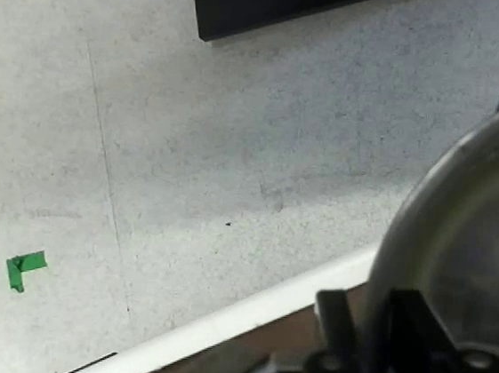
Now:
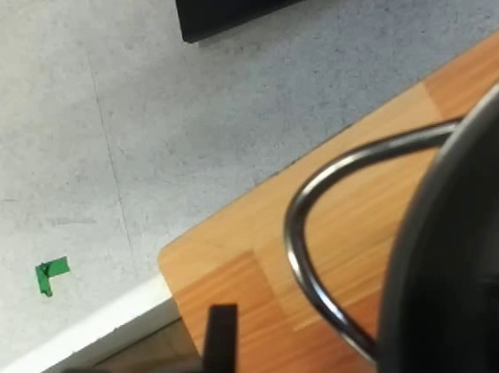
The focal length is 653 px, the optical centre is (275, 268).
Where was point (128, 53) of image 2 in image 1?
[133, 45]
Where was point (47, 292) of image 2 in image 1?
[18, 288]
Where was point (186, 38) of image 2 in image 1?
[202, 36]
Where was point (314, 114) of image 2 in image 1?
[329, 124]
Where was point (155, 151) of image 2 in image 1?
[154, 148]
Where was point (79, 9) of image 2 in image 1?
out of view
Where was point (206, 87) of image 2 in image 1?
[216, 87]
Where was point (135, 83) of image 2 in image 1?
[138, 77]
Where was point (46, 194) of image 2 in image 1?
[27, 183]
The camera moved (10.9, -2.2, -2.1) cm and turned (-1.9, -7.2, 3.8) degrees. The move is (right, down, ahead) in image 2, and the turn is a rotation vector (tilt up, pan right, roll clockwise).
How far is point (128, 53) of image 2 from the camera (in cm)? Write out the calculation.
In image 1: (133, 45)
Lens distortion: small
Without the rotation = (133, 45) rotated by (1.9, 7.2, -3.8) degrees = (201, 33)
Shift in x = 201 − 128 = 73 px
Pixels from centre = 201 − 275 = -74 px
Depth = (focal length × move right − pixels from centre × move ahead) / shift = (653 × 10.9 − (-74) × (-2.1)) / 73 = (7117.7 − 155.4) / 73 = 6962.3 / 73 = 95.4 cm
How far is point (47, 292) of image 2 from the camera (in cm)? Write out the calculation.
In image 1: (18, 288)
Lens distortion: small
Without the rotation = (18, 288) rotated by (1.9, 7.2, -3.8) degrees = (110, 280)
Shift in x = 110 − 47 = 63 px
Pixels from centre = 110 − 275 = -165 px
Depth = (focal length × move right − pixels from centre × move ahead) / shift = (653 × 10.9 − (-165) × (-2.1)) / 63 = (7117.7 − 346.5) / 63 = 6771.2 / 63 = 107.5 cm
